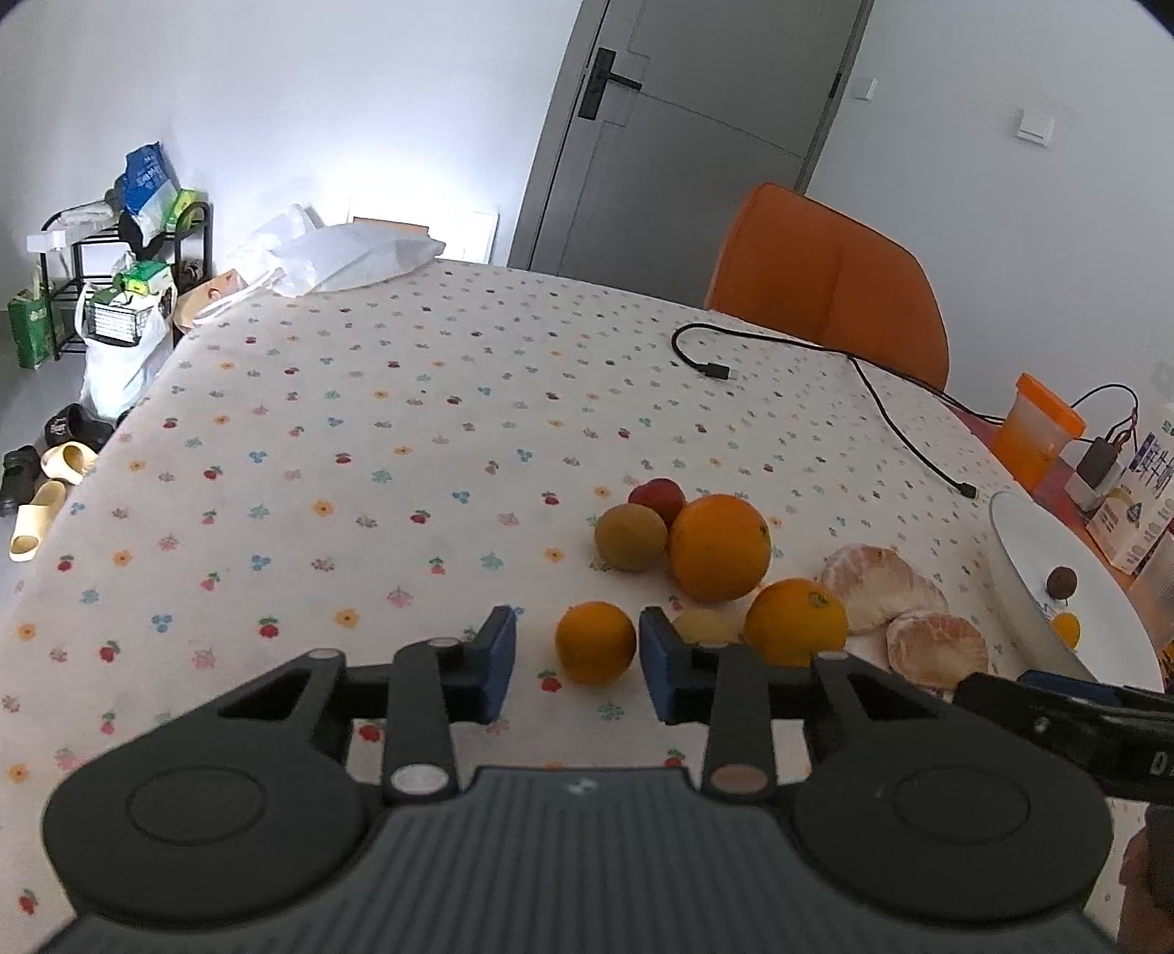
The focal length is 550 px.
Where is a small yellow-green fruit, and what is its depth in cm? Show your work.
Pixel: (629, 534)
Edges: (594, 537), (667, 537)
Size in pixels = 667 - 594 = 73 px
Physical size ≈ 2.7 cm
Depth = focal length * physical size / size in pixels = 550 * 2.7 / 73 = 20.3 cm
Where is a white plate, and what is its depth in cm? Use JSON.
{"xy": [1029, 541], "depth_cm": 31.2}
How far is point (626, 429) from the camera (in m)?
0.294
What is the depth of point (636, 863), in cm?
4.6
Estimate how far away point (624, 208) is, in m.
1.550
